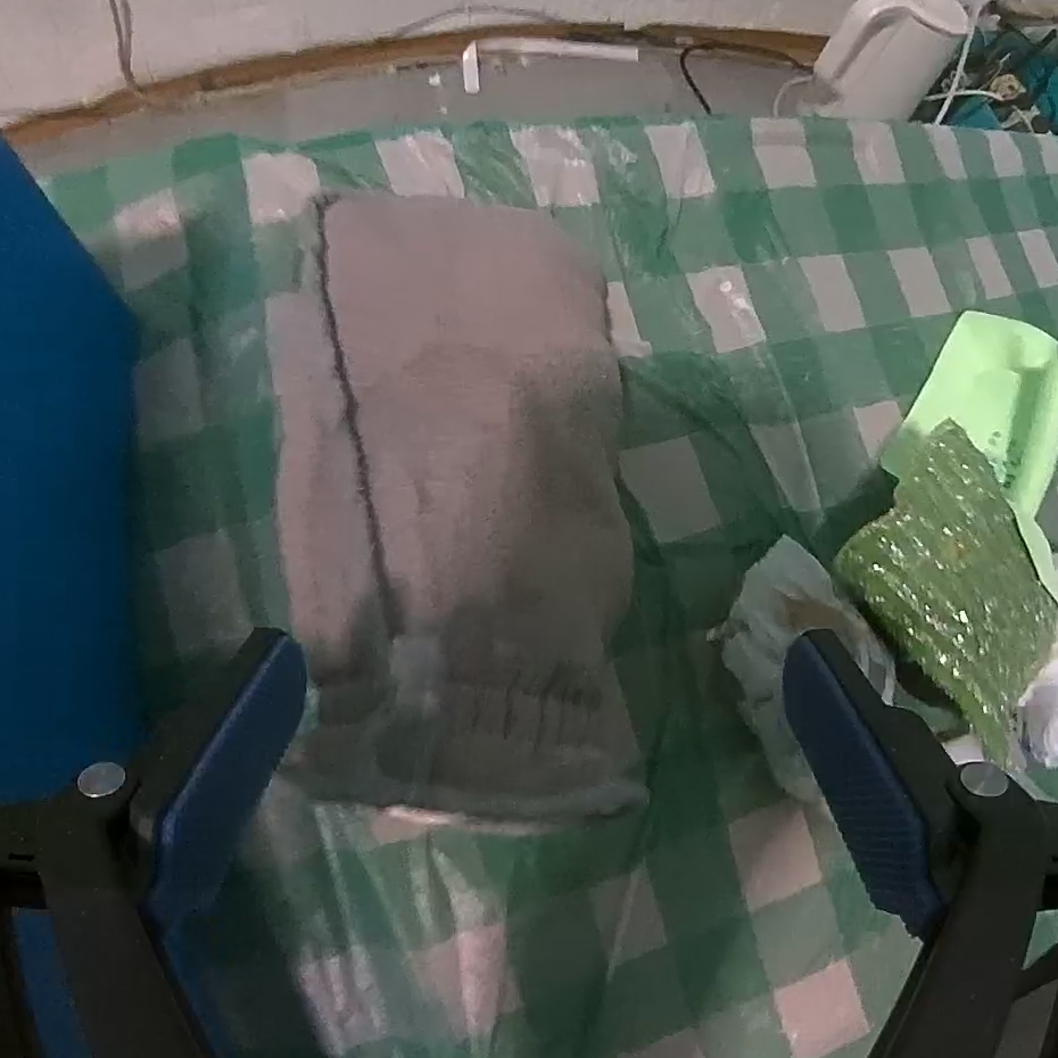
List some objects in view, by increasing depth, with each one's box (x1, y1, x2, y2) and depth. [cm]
- gray towel: [270, 196, 643, 818]; 16.8 cm
- green sponge cloth: [835, 422, 1058, 762]; 19.3 cm

